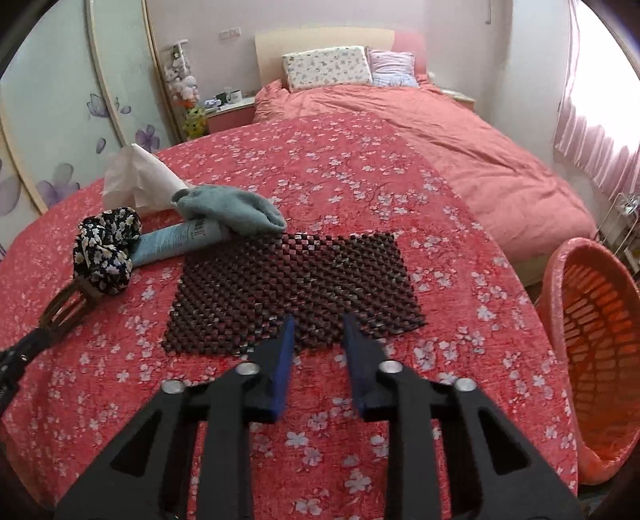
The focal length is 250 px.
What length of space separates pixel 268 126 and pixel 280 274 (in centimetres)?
29.5

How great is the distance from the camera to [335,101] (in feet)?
4.157

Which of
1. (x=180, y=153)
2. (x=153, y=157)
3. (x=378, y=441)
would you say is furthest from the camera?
(x=180, y=153)

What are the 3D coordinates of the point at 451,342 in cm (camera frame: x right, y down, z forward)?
(7.3, 4.5, 11.9)

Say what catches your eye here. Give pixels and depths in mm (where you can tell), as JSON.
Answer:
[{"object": "tissue", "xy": [136, 180], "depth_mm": 178}, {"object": "dark beaded mat", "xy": [295, 280], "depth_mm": 152}, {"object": "tube", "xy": [176, 241], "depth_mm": 162}, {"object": "sock", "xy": [232, 212], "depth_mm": 154}, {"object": "orange plastic basket", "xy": [592, 343]}, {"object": "nightstand", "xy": [228, 107], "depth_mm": 1520}]

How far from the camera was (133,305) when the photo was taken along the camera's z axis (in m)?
0.145

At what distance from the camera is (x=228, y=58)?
1414 mm

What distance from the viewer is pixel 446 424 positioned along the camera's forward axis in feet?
0.197

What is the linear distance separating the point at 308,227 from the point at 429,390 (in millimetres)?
143

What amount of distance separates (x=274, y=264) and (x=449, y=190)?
0.177 m

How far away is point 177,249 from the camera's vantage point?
0.164m

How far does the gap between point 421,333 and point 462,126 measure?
4.495 feet

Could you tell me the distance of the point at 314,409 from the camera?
0.339 feet

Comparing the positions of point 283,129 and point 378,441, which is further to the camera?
point 283,129

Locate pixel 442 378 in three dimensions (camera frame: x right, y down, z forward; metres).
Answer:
(0.064, 0.061, 0.107)

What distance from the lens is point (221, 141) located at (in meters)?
0.325

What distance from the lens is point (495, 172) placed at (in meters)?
0.703

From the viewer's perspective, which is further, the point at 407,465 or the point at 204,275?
the point at 204,275
